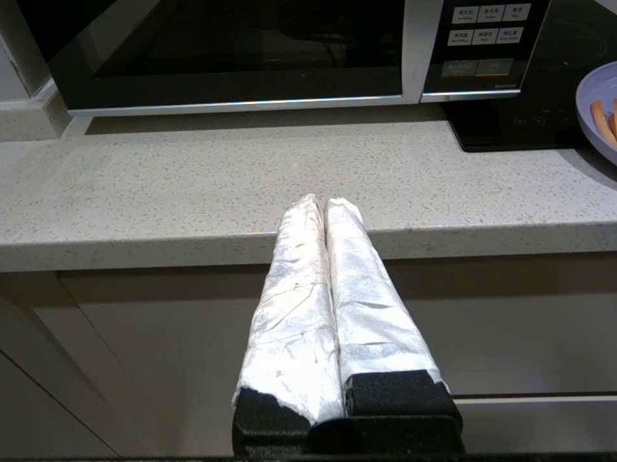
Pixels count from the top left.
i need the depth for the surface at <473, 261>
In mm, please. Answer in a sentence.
The surface at <473, 261> sits 426 mm from the camera.
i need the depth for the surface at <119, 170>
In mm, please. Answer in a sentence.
The surface at <119, 170> sits 432 mm from the camera.
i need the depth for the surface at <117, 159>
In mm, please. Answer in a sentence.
The surface at <117, 159> sits 445 mm from the camera.
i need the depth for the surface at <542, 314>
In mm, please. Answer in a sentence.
The surface at <542, 314> sits 485 mm from the camera.
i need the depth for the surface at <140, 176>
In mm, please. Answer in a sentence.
The surface at <140, 176> sits 422 mm from the camera.
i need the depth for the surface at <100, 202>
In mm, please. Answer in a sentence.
The surface at <100, 202> sits 397 mm from the camera.
